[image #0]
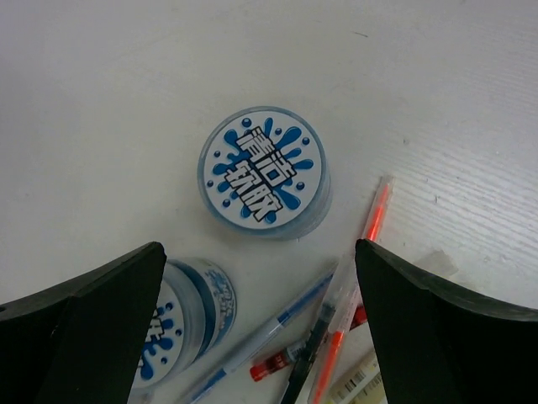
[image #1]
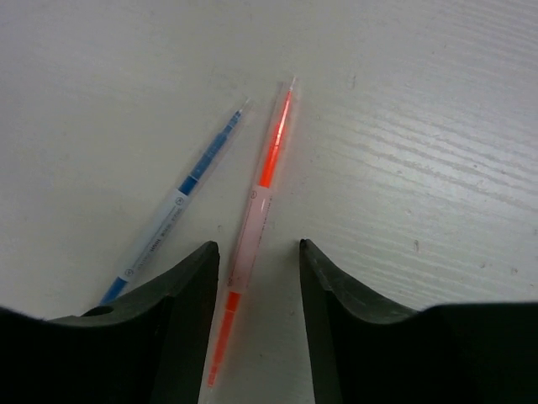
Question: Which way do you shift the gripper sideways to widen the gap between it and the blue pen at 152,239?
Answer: Right

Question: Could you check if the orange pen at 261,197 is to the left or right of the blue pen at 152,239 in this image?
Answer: Right

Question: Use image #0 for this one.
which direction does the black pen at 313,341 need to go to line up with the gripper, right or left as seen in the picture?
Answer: Left

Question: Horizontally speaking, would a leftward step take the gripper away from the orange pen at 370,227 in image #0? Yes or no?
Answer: Yes

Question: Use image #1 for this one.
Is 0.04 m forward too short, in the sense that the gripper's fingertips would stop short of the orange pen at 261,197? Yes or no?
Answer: No

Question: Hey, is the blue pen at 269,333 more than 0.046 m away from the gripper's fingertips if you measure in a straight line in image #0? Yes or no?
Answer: Yes

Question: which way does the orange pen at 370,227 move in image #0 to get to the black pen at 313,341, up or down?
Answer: Down

